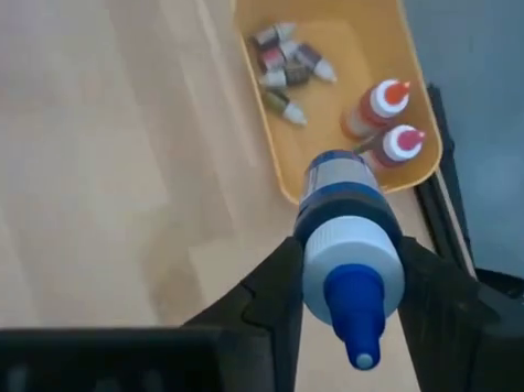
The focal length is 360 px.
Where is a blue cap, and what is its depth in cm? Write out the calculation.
Location: (353, 281)
Opposite edges: (353, 264), (357, 367)
Size in the image = sqrt((357 - 353)^2 + (367 - 264)^2) = 103 px
Actual size ≈ 2.4 cm
Depth = focal length * actual size / size in the image = 360 * 2.4 / 103 = 8.4 cm
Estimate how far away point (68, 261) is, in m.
0.326
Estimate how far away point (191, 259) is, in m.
0.344
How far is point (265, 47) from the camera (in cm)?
35.0
